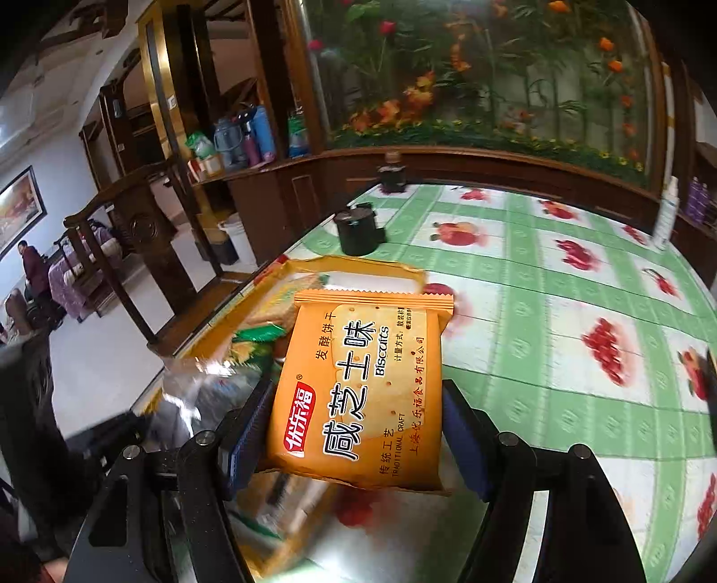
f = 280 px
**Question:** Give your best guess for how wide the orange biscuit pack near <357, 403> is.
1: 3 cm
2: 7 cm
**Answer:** 2

